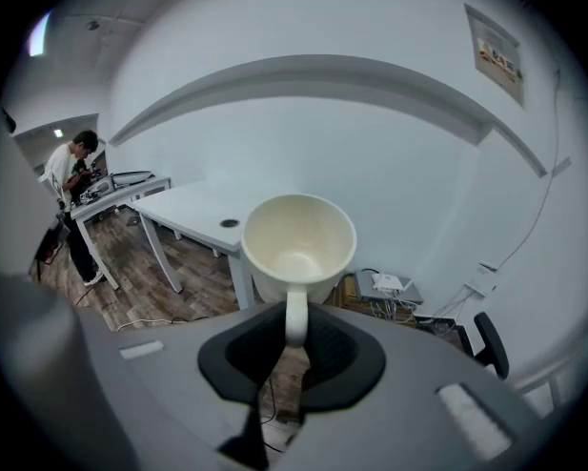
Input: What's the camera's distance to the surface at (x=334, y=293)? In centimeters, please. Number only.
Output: 101.7
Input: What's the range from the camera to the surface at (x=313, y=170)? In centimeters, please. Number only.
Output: 73.5
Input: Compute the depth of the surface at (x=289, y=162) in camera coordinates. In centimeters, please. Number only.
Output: 75.6
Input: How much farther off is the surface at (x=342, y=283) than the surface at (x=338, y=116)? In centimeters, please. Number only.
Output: 30.7
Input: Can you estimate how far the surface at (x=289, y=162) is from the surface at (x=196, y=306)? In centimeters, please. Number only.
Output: 115.0
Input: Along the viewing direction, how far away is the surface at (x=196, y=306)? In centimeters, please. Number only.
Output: 86.4
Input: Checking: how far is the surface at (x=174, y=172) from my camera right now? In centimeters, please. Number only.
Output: 107.8
